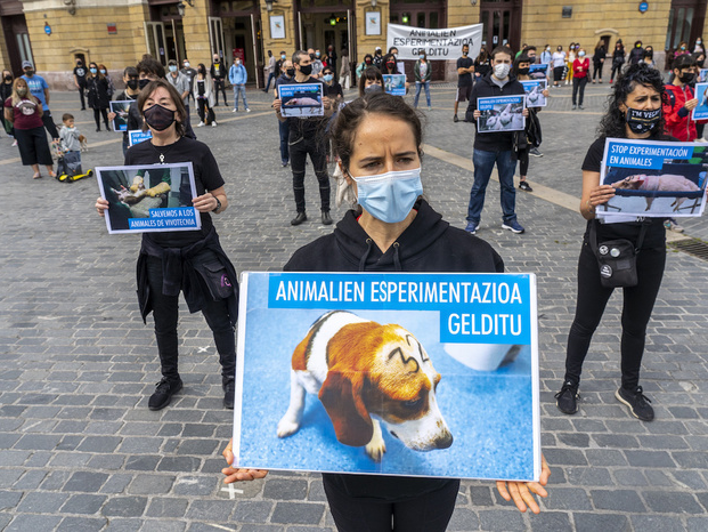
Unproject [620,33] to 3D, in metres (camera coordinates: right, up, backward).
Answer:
(13.15, 11.43, -26.64)

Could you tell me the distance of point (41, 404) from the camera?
13.7ft

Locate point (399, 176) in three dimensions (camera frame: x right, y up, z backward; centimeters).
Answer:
(16, 31, -189)

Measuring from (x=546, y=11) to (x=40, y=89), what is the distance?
22950mm

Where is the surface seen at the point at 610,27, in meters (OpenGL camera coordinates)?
(12.64, 11.71, -26.65)

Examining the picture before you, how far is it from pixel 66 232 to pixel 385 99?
25.0 feet

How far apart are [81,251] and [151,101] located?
4.49 m

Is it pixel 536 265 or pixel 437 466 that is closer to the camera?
pixel 437 466

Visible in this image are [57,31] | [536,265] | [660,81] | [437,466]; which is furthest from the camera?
[57,31]

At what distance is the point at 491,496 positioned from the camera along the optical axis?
3.14m

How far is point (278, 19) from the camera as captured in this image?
2693cm

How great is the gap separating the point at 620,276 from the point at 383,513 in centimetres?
215

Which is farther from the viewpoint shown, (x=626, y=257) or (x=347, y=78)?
(x=347, y=78)

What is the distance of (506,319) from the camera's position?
1716 mm

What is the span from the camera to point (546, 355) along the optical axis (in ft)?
14.7

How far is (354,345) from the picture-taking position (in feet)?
5.75

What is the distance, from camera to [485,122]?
6749mm

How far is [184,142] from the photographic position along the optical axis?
147 inches

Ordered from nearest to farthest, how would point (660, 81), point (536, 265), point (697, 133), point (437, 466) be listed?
point (437, 466), point (660, 81), point (536, 265), point (697, 133)

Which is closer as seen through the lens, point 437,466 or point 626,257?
point 437,466

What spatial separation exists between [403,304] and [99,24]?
112 ft

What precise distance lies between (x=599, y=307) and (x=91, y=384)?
3.84 metres

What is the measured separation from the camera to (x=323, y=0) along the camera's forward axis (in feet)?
90.6
